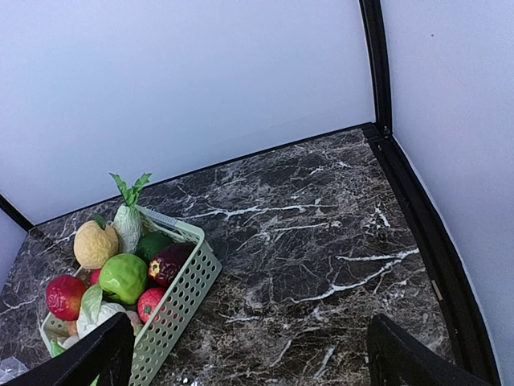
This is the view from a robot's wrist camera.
so is the basket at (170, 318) left of the tool tip or what
1. Yes 2. No
1. Yes
Measure how far the food at (65, 289) is from the gripper's fingertips.
1. 28.5 inches 2. 14.6 inches 3. 55.6 inches
2. 14.6 inches
Quick one: depth of the basket?
1. 7.6 inches 2. 13.0 inches
2. 13.0 inches
